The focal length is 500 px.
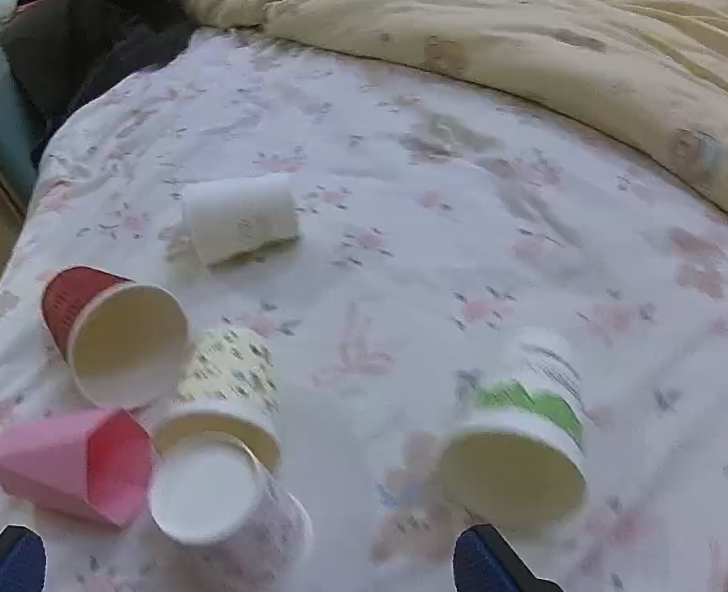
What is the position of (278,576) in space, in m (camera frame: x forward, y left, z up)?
(0.218, 0.038, -0.139)

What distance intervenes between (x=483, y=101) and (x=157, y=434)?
1.434 feet

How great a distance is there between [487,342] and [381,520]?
0.13 metres

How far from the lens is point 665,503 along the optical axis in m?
0.21

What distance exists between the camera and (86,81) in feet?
2.59

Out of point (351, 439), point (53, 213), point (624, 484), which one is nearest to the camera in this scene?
point (624, 484)

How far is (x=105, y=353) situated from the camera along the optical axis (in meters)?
0.28

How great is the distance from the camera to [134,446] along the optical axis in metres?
0.27

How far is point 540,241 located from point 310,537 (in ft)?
0.85

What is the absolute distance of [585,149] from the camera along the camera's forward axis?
0.41m

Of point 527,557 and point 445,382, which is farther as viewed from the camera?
point 445,382

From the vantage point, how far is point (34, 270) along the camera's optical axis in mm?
411

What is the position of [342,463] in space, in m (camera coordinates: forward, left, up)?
(0.264, 0.010, -0.091)

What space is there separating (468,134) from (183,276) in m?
0.29

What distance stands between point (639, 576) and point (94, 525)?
307 mm

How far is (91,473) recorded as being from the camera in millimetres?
248

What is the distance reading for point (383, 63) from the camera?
0.59 m

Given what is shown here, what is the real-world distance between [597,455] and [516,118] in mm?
331

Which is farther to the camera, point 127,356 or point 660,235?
point 660,235

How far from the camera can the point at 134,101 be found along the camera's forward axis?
25.08 inches

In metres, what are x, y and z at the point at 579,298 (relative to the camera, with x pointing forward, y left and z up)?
(0.316, -0.146, 0.004)

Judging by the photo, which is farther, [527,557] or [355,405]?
[355,405]

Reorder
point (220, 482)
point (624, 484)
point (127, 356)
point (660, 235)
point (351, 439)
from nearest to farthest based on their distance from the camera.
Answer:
point (220, 482)
point (624, 484)
point (351, 439)
point (127, 356)
point (660, 235)
